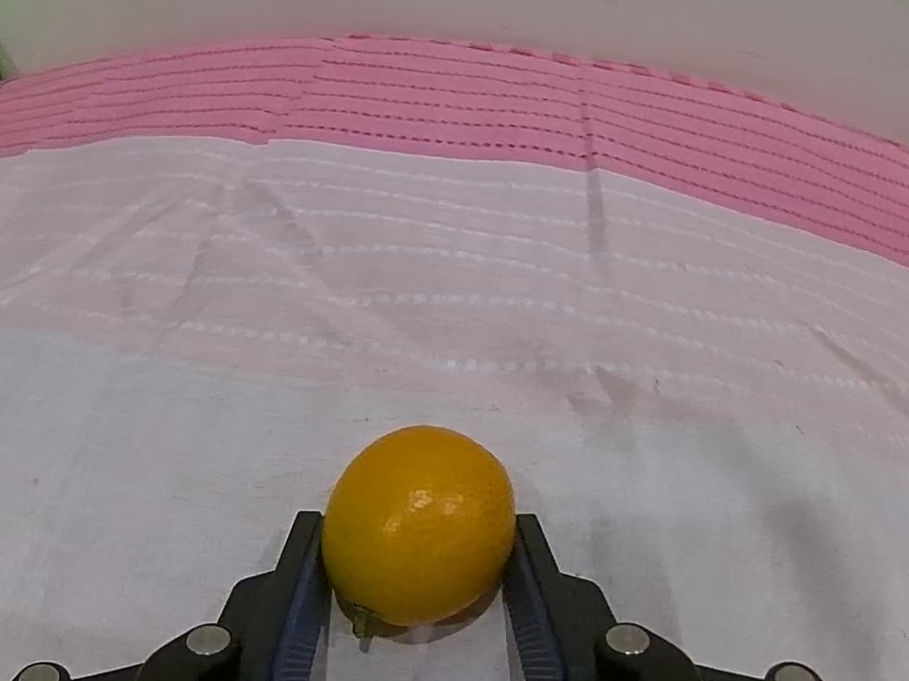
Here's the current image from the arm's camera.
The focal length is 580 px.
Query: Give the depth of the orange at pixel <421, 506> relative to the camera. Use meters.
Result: Maybe 0.099 m.
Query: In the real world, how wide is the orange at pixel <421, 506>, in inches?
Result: The orange at pixel <421, 506>: about 1.4 in.
